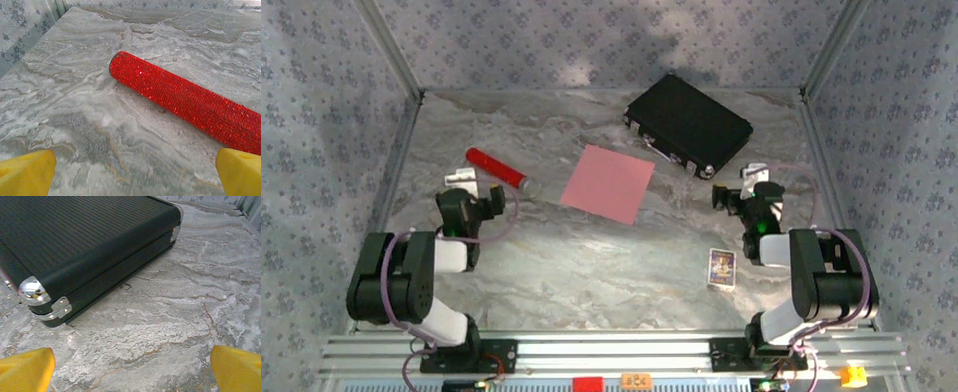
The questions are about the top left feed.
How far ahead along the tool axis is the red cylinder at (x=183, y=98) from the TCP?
0.072 m.
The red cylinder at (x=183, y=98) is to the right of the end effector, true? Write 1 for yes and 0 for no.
1
